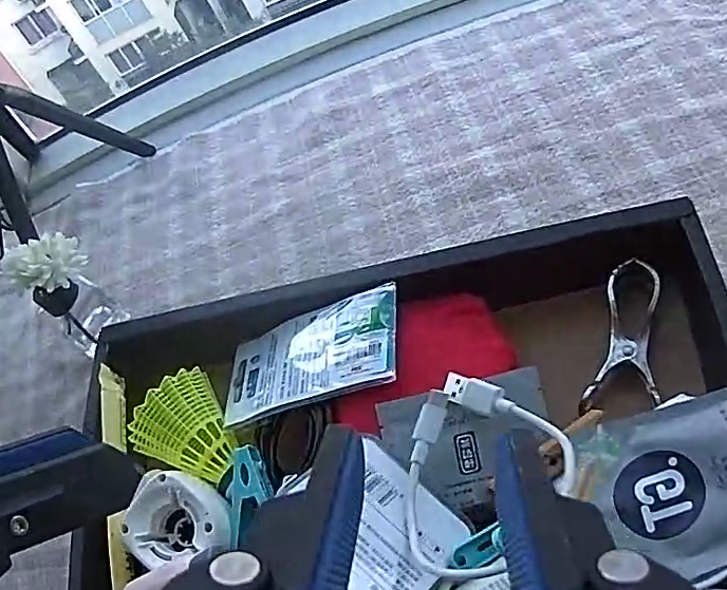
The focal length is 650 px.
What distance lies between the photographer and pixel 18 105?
430 millimetres

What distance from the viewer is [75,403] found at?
1.404 ft

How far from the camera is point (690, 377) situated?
295 mm

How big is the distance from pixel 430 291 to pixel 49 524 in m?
0.229

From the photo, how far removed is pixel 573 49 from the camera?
44.3 cm

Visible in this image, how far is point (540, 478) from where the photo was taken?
0.334 ft

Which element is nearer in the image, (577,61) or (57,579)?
(57,579)

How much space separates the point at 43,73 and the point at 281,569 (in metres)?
0.588

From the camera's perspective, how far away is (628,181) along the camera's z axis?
369 mm

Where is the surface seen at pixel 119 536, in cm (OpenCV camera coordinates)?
(-13.3, 12.9, 31.6)

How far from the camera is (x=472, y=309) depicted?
1.057 feet

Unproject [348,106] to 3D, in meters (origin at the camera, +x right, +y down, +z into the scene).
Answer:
(-0.013, -0.145, 0.488)

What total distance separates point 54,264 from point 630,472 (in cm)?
34.7

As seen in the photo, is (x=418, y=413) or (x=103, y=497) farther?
(x=418, y=413)

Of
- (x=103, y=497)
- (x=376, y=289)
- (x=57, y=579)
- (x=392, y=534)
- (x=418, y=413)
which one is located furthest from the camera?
(x=57, y=579)

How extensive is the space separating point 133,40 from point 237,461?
0.405 meters

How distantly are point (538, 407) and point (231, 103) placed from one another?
394mm

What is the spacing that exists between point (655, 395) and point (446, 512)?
11.7cm

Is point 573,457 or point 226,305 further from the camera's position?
point 226,305

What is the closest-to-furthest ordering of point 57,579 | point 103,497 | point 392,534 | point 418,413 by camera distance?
point 103,497 < point 392,534 < point 418,413 < point 57,579

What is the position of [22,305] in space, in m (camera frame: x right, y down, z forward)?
(-0.294, 0.011, 0.505)

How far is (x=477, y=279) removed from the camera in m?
0.329

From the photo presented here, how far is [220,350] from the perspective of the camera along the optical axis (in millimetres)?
386
